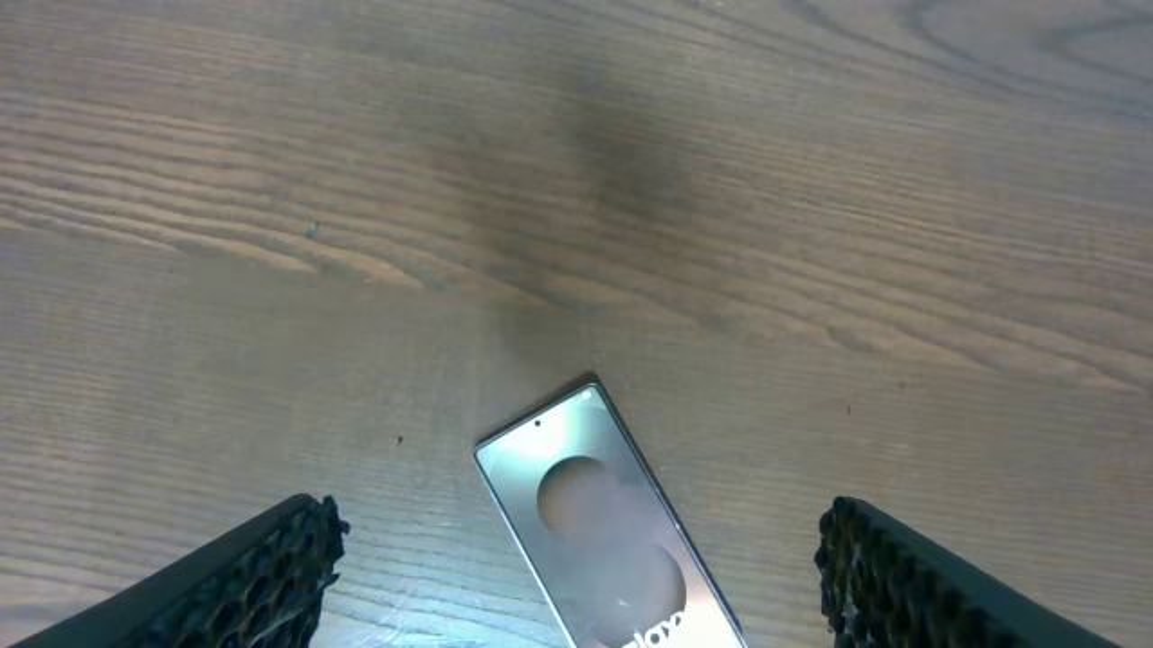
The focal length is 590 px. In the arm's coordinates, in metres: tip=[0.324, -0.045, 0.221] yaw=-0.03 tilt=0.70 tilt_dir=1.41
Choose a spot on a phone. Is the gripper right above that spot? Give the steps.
Phone: pixel (635, 596)
Going straight down, the gripper lands at: (530, 487)
Gap right in the picture ~ 0.057 m
Gap up in the picture ~ -0.056 m
Picture right, in the arm's axes = (cos(yaw), sin(yaw)) = (cos(-0.03), sin(-0.03)) = (1.000, -0.030)
Picture up, in the arm's axes = (-sin(yaw), cos(yaw)) = (0.030, 1.000)
Move = gap right * picture right + gap up * picture up = 0.057 * (1.000, -0.030) + (-0.056) * (0.030, 1.000) = (0.055, -0.058) m
Goal = tip + move = (0.324, -0.045) + (0.055, -0.058) = (0.379, -0.103) m
Length of the move = sqrt(0.055**2 + (-0.058)**2) = 0.080 m
Lined up (within 0.02 m)? 0.080 >= 0.02, so no
